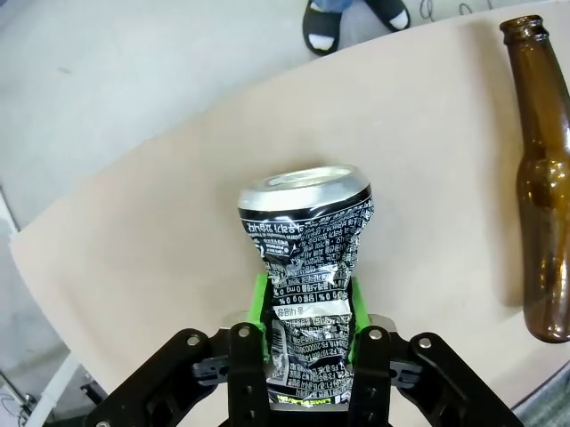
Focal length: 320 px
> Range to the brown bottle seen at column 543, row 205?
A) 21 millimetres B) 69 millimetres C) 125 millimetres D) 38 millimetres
C) 125 millimetres
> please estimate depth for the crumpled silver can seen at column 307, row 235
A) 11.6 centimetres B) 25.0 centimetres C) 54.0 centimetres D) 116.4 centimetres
A) 11.6 centimetres
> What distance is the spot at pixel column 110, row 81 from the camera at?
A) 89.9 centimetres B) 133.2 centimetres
A) 89.9 centimetres
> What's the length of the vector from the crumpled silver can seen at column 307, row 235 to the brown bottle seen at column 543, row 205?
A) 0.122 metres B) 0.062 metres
A) 0.122 metres
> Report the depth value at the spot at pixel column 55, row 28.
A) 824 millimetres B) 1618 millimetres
A) 824 millimetres
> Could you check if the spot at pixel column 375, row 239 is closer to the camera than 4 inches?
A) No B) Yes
A) No
